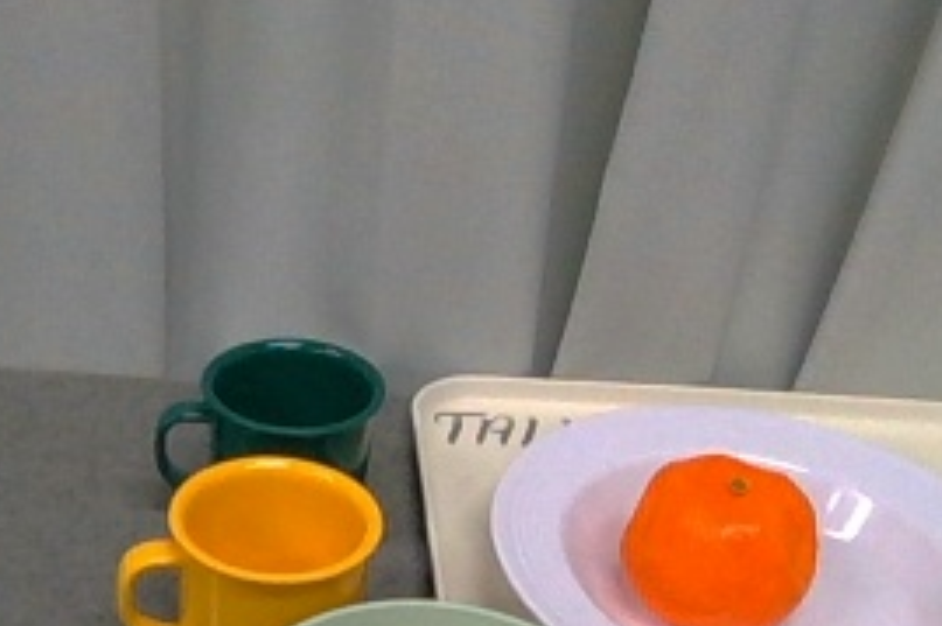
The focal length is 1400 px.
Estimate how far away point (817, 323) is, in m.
0.697
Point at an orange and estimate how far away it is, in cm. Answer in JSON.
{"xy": [723, 533], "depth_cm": 52.8}
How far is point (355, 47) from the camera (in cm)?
62.9
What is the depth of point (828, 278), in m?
0.686
